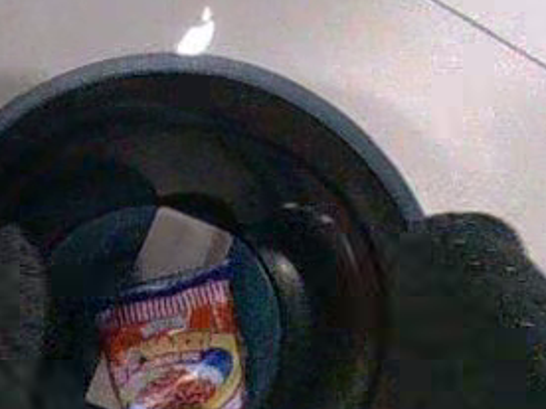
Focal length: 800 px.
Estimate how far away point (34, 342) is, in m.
0.09
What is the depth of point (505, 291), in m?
0.08
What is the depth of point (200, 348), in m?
0.60
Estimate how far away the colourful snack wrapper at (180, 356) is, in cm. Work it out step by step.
Actual size ≈ 10.2 cm
Edges: (109, 369), (242, 346)
Apparent size = sqrt((242 - 109)^2 + (369 - 346)^2) = 135 px
Depth = focal length * actual size / apparent size = 800 * 10.2 / 135 = 60.4 cm
